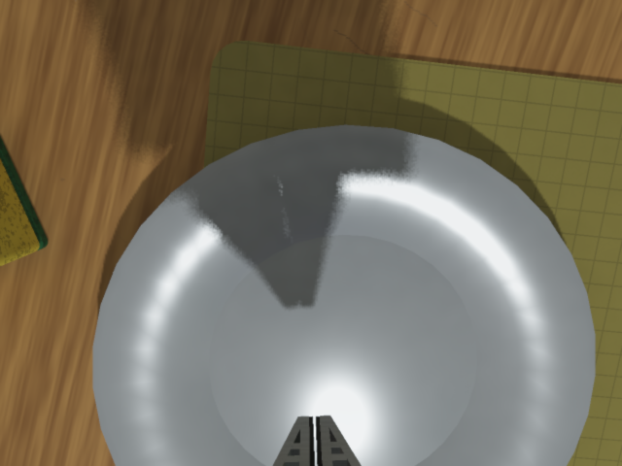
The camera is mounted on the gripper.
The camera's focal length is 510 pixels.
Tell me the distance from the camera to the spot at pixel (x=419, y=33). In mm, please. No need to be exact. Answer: 198
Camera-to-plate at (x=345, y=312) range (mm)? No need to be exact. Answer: 210
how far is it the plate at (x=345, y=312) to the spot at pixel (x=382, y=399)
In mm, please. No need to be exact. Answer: 42
